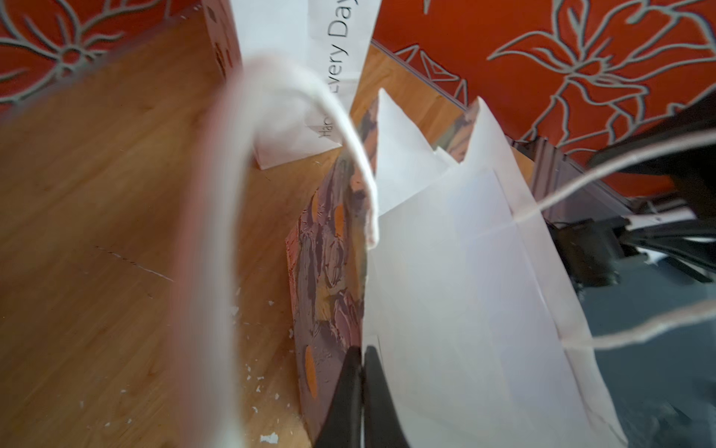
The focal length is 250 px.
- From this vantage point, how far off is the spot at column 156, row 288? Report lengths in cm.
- 29.9 cm
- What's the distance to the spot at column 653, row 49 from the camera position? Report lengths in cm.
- 41.4 cm
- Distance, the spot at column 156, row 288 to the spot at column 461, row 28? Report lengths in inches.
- 26.8 in
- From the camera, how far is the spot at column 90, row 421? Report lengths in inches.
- 9.7 in
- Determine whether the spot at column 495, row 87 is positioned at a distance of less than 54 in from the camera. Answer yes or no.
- yes
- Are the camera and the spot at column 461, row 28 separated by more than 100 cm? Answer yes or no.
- no
